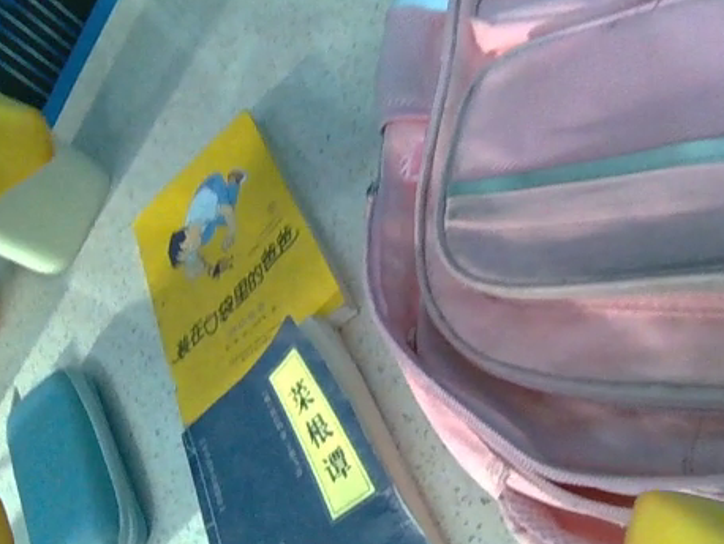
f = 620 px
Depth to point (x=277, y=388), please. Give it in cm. Measured from the camera, point (x=277, y=388) is 36.0 cm away.
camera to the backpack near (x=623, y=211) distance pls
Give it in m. Looking through the camera, the backpack near (x=623, y=211) is about 0.240 m away.
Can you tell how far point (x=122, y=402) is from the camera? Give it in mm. Measured from the camera, point (x=122, y=402) is 456 mm away.
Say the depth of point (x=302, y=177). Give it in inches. In camera coordinates, point (x=302, y=177) has a depth of 18.0 in.
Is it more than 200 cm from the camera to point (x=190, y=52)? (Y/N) N
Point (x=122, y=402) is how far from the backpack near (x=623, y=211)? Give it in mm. Measured point to point, the backpack near (x=623, y=211) and point (x=122, y=402) are 374 mm apart.
